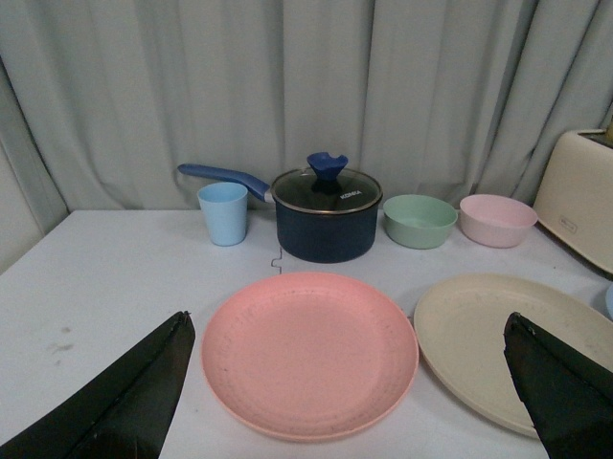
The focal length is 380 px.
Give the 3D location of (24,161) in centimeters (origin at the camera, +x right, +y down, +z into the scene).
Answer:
(-44.3, -11.6, 59.5)

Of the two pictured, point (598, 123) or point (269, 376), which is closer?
point (269, 376)

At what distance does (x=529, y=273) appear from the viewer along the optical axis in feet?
1.825

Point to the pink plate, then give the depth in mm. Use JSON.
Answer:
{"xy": [308, 353], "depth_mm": 421}

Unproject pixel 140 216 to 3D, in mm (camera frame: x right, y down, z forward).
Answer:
(-300, -33, 688)

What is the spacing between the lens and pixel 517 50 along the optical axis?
0.562 meters

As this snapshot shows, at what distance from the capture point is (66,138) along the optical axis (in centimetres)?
60.5

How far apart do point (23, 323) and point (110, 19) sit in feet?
1.348

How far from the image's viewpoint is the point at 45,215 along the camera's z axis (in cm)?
64.4

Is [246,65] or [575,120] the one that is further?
[575,120]

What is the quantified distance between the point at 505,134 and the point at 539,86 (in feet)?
0.268

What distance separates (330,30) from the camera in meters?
0.524

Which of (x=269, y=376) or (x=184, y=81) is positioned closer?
(x=269, y=376)

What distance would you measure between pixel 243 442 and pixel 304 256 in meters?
0.285

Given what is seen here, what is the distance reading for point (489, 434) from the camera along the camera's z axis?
342 mm

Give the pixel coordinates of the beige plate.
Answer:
[488, 338]

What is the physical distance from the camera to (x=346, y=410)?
1.183 ft

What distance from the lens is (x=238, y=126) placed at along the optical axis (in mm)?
605

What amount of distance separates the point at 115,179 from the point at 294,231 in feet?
1.138
